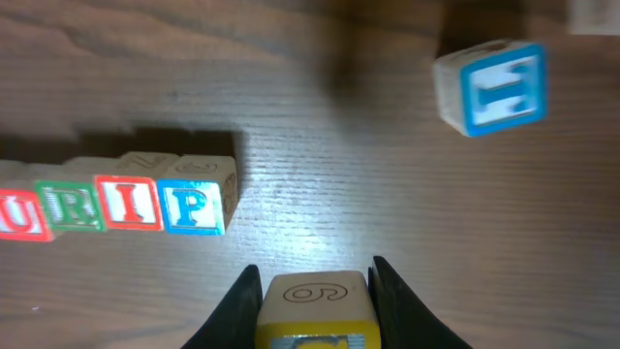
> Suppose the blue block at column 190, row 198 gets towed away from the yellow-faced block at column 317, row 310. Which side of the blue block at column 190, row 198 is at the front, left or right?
left
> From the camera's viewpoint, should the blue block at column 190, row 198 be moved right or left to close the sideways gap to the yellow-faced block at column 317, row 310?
right
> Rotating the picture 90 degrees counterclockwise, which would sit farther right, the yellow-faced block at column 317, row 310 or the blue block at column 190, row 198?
the yellow-faced block
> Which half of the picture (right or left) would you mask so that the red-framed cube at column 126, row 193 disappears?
left
